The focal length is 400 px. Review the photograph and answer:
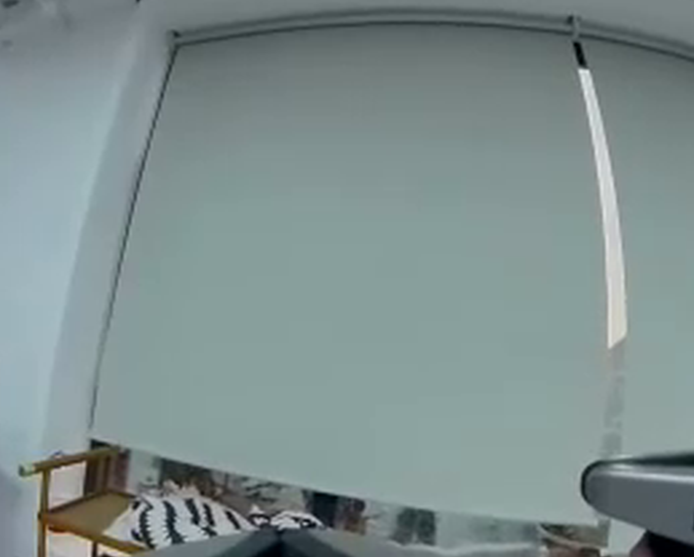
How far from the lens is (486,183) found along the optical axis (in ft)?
4.417

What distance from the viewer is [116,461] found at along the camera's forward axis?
1354mm

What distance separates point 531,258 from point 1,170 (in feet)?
6.979

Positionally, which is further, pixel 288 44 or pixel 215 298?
pixel 288 44

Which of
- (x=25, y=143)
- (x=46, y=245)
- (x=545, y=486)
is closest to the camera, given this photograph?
(x=545, y=486)

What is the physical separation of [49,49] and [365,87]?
1.576 m

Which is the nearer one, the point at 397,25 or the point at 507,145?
the point at 507,145

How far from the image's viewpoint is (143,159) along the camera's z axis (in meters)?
1.527

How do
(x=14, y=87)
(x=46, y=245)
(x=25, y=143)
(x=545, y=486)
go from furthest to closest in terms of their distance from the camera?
1. (x=14, y=87)
2. (x=25, y=143)
3. (x=46, y=245)
4. (x=545, y=486)

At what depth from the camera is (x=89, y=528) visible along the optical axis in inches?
26.70

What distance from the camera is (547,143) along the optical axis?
1372mm

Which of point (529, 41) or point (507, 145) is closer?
point (507, 145)

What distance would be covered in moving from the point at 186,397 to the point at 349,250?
736mm

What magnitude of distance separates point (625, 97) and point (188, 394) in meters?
1.951

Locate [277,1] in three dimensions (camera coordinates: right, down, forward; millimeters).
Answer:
(-264, -1221, 1599)

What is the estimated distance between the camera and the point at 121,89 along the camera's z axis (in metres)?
1.407

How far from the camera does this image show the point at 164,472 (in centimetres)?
144.2

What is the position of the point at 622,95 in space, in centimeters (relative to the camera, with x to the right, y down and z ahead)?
(107.3, -72.1, 140.8)

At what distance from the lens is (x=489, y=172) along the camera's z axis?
1.358 m

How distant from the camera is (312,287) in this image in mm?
1298

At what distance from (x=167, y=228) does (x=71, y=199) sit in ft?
1.250

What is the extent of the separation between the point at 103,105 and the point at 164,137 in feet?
0.924

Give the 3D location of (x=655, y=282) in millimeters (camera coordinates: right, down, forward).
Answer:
(1013, -11, 1204)
